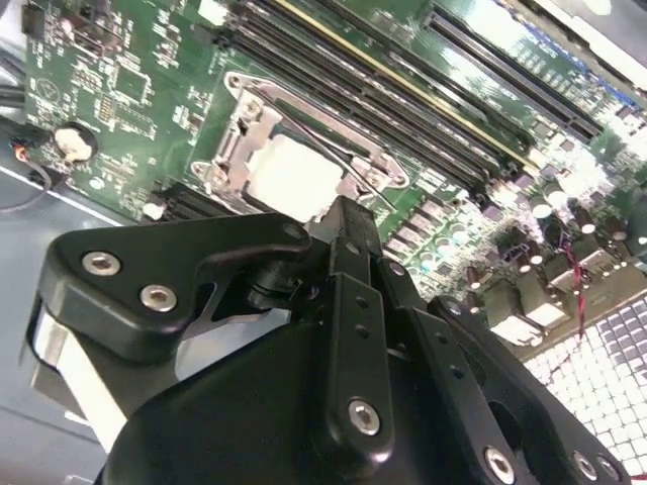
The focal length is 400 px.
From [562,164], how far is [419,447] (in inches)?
6.80

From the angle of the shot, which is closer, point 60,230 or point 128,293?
point 128,293

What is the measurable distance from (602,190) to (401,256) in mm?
108

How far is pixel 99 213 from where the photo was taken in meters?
0.25

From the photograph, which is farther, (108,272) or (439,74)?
(439,74)

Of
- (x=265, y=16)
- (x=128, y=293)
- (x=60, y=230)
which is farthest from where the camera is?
(x=60, y=230)

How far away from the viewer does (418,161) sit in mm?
201

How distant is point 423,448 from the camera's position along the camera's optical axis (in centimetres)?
7.0

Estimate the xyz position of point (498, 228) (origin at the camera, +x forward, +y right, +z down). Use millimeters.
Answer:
(221, 98, -6)

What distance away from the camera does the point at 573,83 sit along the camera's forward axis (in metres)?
0.17

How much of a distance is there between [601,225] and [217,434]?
221 mm

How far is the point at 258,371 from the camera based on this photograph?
0.07 metres

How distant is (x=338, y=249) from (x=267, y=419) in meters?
0.06

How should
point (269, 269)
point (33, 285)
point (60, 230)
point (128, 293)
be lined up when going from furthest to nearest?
point (60, 230), point (33, 285), point (269, 269), point (128, 293)

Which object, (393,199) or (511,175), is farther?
(393,199)

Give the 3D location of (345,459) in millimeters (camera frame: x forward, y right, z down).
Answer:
(58, 3, 32)

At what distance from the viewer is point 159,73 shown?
19.3 cm

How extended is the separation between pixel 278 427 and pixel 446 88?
0.527 ft

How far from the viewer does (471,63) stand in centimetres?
16.4

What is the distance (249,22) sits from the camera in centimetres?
16.8

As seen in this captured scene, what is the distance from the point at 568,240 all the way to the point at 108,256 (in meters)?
0.21

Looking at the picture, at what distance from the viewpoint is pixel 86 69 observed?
0.20 m

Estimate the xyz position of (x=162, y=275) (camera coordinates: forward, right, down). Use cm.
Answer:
(7.5, -3.0, 0.7)
